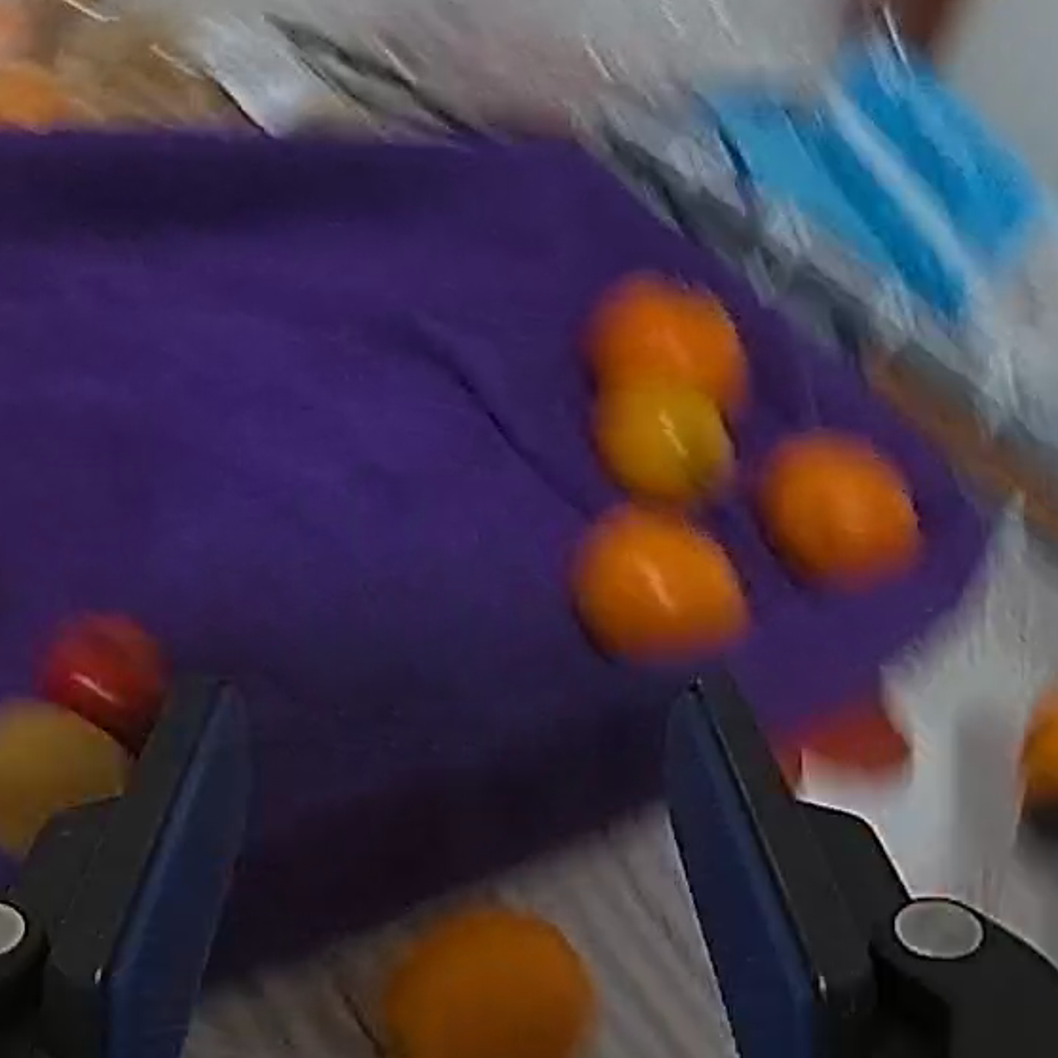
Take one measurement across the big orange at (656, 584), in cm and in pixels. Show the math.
True span ~ 3.6 cm
Endpoints: (572, 584), (739, 584)
Apparent span = 739 - 572 = 167 px
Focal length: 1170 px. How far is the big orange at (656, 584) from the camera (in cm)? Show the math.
Distance from the camera = focal length * true span / apparent span = 1170 * 3.6 / 167 = 25.2 cm
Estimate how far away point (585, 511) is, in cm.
29.5
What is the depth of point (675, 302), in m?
0.330
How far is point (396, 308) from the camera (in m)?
0.342
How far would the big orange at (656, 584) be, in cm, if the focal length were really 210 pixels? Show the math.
Distance from the camera = focal length * true span / apparent span = 210 * 3.6 / 167 = 4.5 cm
